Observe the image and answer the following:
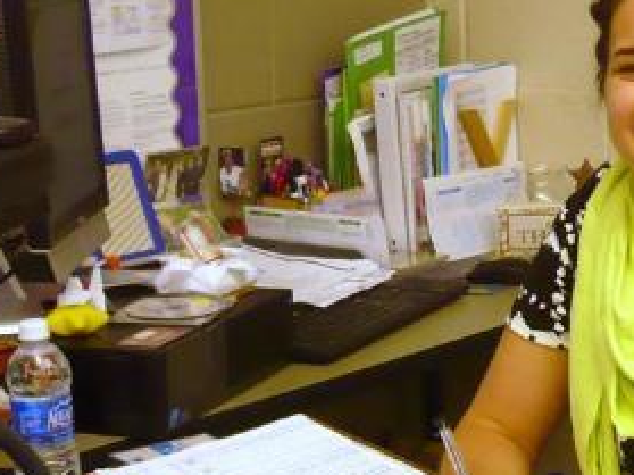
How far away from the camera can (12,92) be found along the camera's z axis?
239cm

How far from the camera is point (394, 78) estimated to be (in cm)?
331

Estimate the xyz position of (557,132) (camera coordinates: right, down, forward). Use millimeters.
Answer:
(464, -203, 3657)

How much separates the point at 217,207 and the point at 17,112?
1.00 meters

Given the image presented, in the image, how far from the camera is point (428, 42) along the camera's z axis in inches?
143

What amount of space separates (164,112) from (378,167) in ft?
1.25

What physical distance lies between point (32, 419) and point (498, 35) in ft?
6.06

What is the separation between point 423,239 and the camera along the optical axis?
10.8ft

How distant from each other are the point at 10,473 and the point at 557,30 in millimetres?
1865

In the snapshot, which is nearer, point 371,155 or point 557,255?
point 557,255

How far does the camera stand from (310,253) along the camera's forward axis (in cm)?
319

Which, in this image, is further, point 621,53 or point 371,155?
point 371,155

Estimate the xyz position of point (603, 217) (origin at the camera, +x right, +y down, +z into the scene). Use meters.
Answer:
(0.33, -0.02, 2.20)

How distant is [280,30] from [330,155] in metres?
0.24

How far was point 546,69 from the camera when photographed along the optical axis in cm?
366

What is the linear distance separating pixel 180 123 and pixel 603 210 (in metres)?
1.19

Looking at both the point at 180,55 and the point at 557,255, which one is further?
the point at 180,55

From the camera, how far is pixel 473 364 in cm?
356

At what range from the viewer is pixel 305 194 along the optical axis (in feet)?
11.0

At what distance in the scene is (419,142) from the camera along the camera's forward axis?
3.30m

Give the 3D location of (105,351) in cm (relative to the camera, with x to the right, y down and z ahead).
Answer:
(-26, 14, 236)
